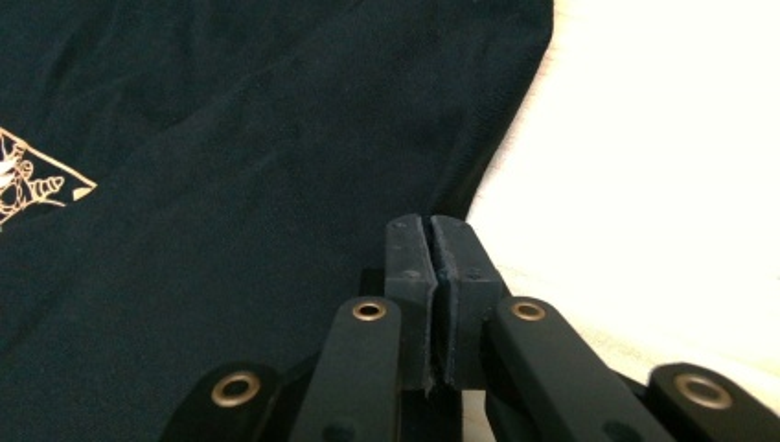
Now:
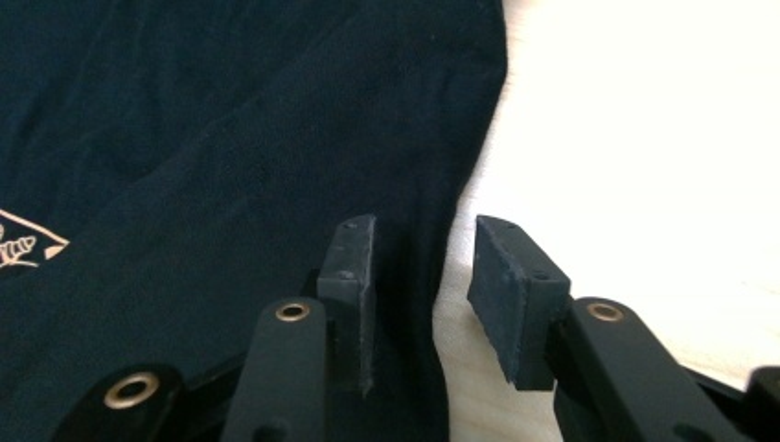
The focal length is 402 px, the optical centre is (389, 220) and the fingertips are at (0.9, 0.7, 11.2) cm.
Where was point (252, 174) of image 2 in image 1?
[284, 130]
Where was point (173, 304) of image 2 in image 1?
[194, 253]
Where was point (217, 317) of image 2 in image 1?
[237, 270]
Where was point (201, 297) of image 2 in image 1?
[226, 247]
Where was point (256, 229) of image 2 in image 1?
[284, 184]
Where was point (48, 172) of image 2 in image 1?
[79, 114]
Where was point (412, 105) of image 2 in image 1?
[448, 70]
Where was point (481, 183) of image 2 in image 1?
[505, 155]
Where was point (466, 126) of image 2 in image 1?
[501, 89]
